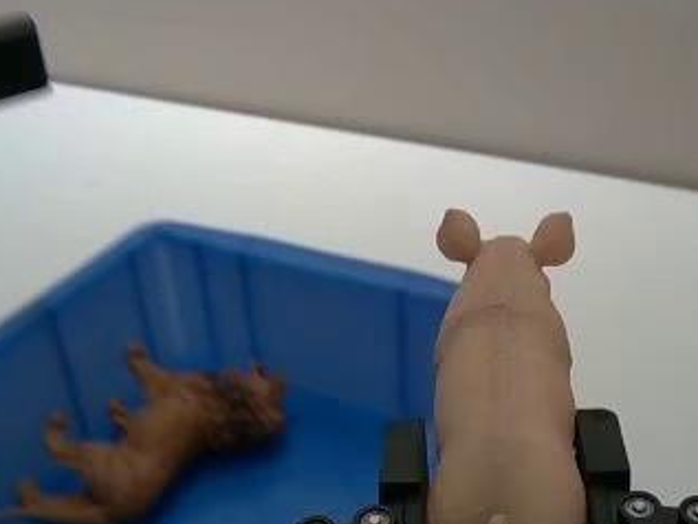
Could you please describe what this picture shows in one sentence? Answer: A black gripper holds a pink toy pig beside a blue bin on a white surface, with a brown toy lion lying inside the bin.
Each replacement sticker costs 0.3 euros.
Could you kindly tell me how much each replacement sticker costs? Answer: 0.3 euros
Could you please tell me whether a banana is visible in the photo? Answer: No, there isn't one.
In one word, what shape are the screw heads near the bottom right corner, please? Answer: Round
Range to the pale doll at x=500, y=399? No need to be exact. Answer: The z-distance from the camera to the pale doll at x=500, y=399 is 15 cm.
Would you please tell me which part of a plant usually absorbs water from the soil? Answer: The roots
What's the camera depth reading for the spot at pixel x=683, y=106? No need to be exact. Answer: The spot at pixel x=683, y=106 sits 53 cm from the camera.
